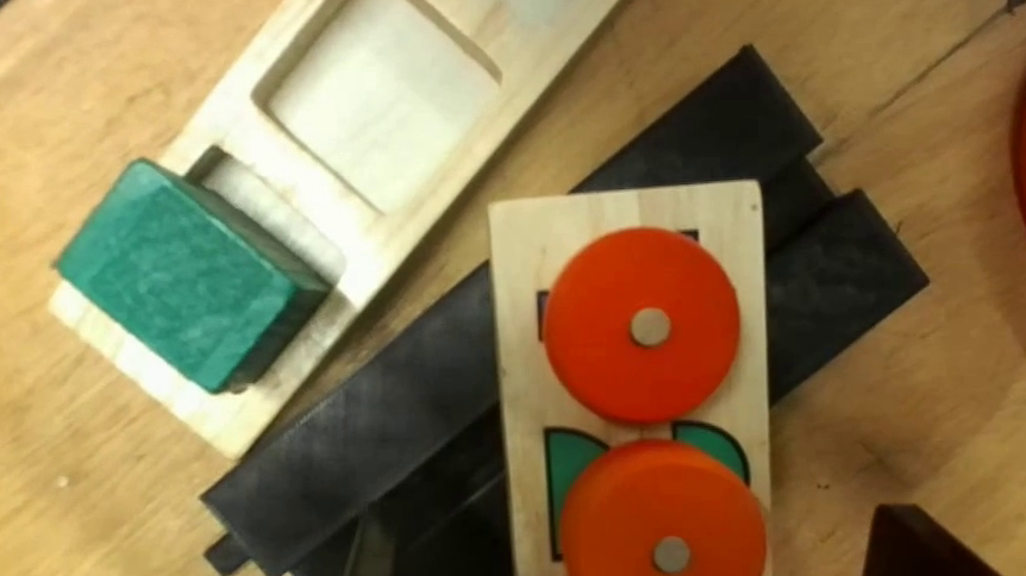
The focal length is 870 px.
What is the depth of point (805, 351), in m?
0.188
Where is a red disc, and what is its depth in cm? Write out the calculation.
Pixel: (644, 323)
Edges: (543, 326), (739, 326)
Size in the image = 739 - 543 = 196 px
Real size ~ 3.6 cm
Depth = focal length * real size / size in the image = 870 * 3.6 / 196 = 16.0 cm
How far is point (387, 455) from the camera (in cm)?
19.1
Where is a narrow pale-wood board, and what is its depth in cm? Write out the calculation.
Pixel: (385, 82)
Edges: (235, 63), (431, 224)
Size in the image = sqrt((431 - 235)**2 + (224 - 63)**2) = 254 px
Real size ~ 5.4 cm
Depth = focal length * real size / size in the image = 870 * 5.4 / 254 = 18.5 cm
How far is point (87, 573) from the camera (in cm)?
21.0
